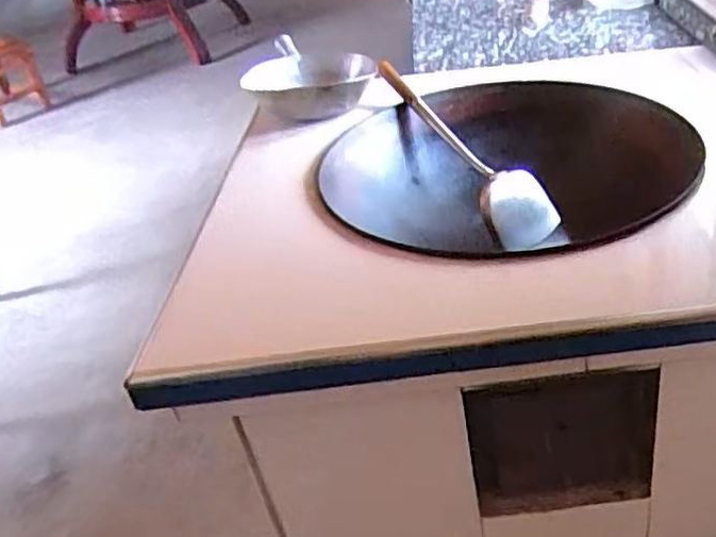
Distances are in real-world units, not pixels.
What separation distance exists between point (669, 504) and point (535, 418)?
0.28m

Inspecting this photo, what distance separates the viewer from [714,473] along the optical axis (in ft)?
3.08

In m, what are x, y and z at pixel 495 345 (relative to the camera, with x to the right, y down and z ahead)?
(0.144, 0.081, 0.746)

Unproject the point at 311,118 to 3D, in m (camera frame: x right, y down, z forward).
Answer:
(-0.080, -0.268, 1.316)

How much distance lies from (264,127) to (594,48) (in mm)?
698

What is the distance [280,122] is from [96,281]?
1.57 metres

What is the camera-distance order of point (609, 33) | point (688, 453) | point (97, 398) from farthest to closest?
1. point (97, 398)
2. point (609, 33)
3. point (688, 453)

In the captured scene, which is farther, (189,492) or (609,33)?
(189,492)

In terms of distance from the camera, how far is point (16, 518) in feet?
6.01

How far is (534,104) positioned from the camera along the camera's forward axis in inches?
52.12

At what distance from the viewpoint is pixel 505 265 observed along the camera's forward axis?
32.74 inches

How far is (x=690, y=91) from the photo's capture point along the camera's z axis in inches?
45.59

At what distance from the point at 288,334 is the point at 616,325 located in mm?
351

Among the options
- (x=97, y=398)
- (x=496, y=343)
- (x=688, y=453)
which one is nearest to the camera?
(x=496, y=343)

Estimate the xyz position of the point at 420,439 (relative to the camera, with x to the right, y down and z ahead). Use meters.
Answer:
(0.080, 0.214, 0.908)

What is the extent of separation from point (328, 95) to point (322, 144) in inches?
3.35

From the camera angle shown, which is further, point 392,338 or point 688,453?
point 688,453

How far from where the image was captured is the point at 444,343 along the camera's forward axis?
2.472ft

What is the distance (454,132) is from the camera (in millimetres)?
1323

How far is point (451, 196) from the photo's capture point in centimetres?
126.0

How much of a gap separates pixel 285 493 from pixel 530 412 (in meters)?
0.33

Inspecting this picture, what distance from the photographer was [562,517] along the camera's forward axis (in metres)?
0.99

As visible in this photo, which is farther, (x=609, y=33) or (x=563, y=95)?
(x=609, y=33)
